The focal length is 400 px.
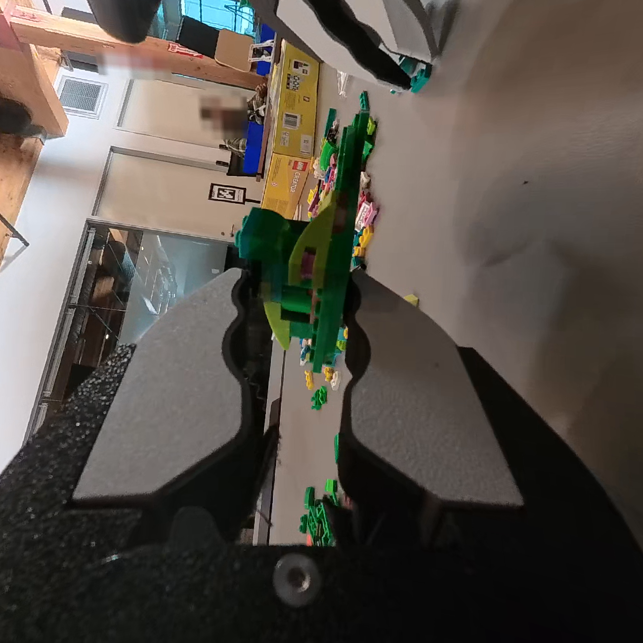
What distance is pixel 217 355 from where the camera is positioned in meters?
0.09

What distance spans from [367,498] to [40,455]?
58 millimetres

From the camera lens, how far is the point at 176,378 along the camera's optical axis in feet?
0.27

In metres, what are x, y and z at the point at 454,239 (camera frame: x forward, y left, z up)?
(0.171, -0.055, 0.035)

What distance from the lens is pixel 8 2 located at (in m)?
2.91

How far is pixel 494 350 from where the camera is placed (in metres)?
0.14

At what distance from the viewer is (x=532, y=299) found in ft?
0.41

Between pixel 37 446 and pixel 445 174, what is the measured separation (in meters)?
0.18

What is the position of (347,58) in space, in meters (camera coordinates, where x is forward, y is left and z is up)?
(0.227, -0.014, 0.154)

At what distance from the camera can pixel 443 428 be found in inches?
3.03

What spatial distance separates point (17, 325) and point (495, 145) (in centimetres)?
452.4

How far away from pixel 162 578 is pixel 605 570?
2.32 inches

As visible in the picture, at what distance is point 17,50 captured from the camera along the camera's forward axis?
317.2 centimetres

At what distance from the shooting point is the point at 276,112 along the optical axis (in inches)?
24.36

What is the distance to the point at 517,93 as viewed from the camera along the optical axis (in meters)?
0.14

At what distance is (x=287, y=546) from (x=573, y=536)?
42mm

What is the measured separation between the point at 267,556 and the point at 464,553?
2.8 cm

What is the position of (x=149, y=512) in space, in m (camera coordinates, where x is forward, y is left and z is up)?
(0.061, 0.027, -0.030)
